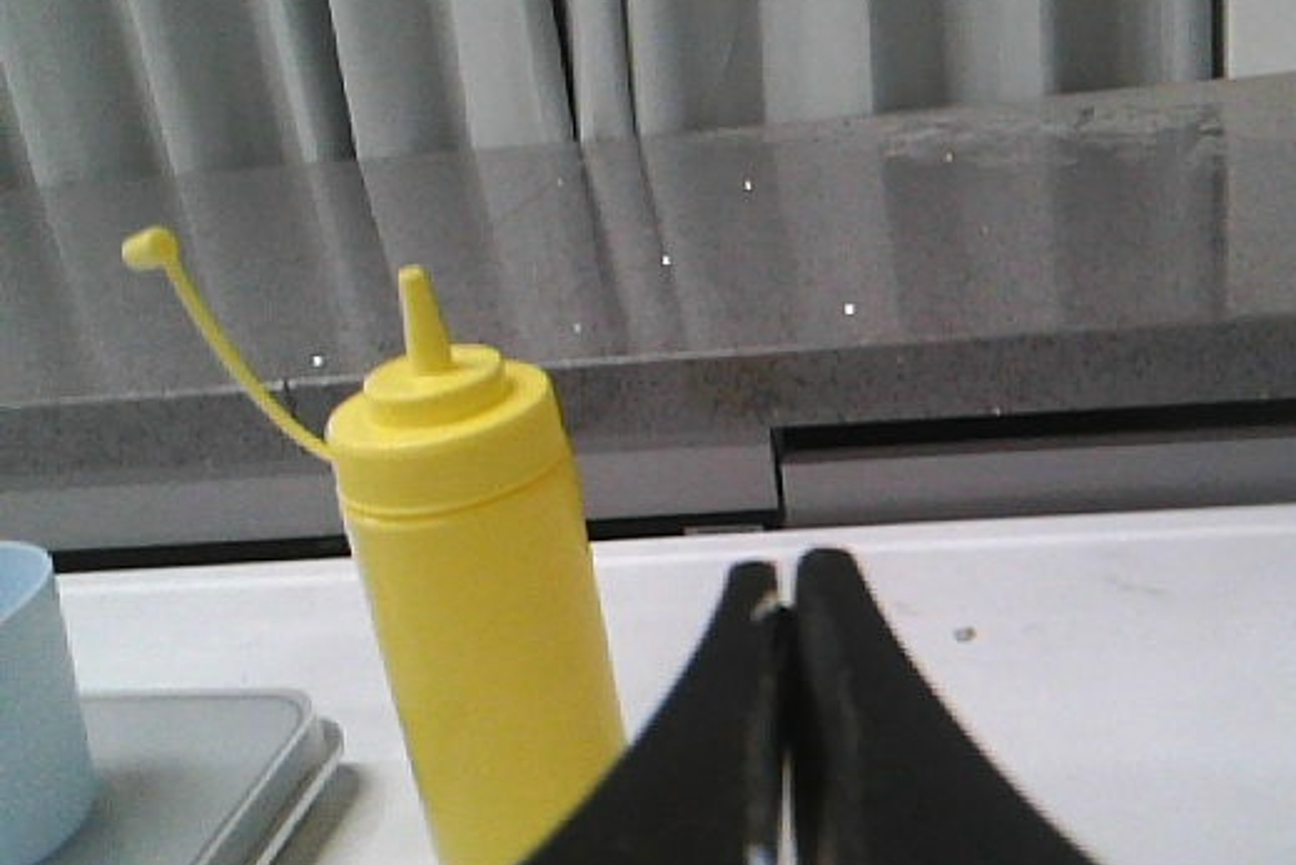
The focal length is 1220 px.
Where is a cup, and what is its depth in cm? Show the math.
Pixel: (46, 771)
Edge pixels: (48, 554), (48, 853)
Apparent size = 853 - 554 = 299 px
Physical size ≈ 8.9 cm
Distance from the camera = focal length · physical size / apparent size = 1220 · 8.9 / 299 = 36.3 cm
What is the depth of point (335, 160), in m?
1.185
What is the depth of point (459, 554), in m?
0.328
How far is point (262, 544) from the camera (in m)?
0.630
